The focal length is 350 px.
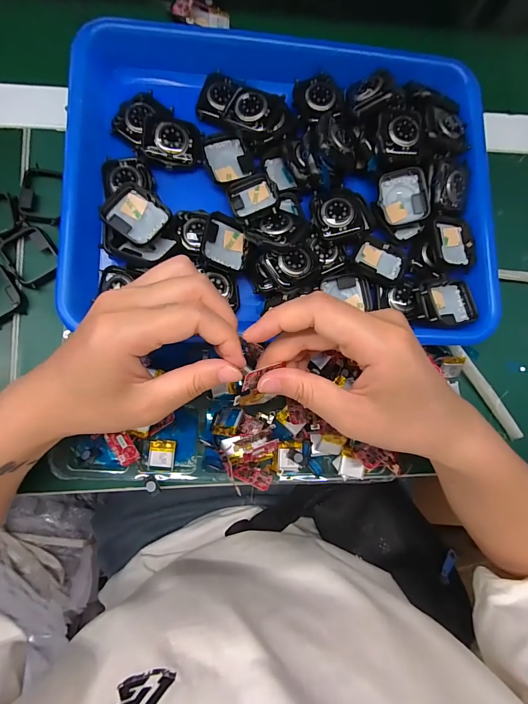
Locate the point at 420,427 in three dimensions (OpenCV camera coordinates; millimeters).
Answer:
(82, 40, 185)

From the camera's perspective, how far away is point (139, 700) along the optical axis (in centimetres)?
17.0

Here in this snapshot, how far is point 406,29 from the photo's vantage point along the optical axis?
1605 mm

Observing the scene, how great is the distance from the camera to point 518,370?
0.306m

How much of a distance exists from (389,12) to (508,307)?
2021 mm

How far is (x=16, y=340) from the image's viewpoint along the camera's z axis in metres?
0.274

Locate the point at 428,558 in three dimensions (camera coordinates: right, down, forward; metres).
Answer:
(0.172, 0.216, 0.367)

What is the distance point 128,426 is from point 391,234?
0.242 m

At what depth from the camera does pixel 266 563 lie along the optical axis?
294 millimetres

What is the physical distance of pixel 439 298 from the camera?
0.276 meters

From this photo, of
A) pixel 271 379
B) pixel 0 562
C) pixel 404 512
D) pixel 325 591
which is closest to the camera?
pixel 271 379

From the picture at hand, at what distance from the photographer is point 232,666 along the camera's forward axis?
7.59 inches

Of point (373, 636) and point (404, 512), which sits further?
point (404, 512)

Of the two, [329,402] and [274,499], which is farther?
[274,499]

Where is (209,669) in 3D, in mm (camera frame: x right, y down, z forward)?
(-30, 172, 190)

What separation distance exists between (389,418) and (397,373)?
2.8cm

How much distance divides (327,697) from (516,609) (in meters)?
0.144

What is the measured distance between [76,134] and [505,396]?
0.394 m

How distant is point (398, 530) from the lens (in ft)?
1.224

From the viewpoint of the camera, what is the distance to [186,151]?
27.2 centimetres

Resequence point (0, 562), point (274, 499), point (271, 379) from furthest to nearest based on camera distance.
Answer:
point (0, 562) → point (274, 499) → point (271, 379)

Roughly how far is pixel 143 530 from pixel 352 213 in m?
0.426

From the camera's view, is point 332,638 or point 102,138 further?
point 102,138
